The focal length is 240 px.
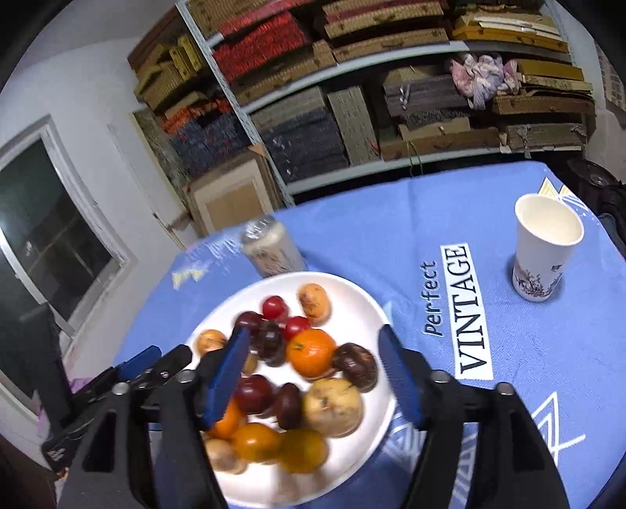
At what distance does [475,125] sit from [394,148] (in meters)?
0.436

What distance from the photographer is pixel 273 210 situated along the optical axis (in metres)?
1.234

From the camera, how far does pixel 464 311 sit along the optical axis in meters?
0.196

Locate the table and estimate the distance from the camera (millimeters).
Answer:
[352,243], 334 millimeters

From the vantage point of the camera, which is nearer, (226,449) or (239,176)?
(226,449)

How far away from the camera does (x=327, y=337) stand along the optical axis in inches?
7.79

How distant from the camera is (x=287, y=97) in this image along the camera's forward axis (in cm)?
95.6

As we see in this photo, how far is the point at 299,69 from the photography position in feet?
2.659

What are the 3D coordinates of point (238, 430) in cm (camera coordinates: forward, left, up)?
(15.4, 6.0, -13.1)

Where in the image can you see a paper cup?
(544, 251)

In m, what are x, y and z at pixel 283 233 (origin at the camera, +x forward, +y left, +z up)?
(0.297, 0.039, 0.042)

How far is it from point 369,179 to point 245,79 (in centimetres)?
82.4

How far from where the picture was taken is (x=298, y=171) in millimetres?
1235

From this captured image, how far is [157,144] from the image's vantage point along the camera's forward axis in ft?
3.867

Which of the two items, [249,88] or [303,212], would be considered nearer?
[303,212]

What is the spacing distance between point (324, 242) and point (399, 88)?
3.107ft

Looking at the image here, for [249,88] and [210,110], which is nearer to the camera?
[249,88]

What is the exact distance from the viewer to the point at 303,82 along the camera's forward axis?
2.842 ft

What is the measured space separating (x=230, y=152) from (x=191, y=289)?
1.117m
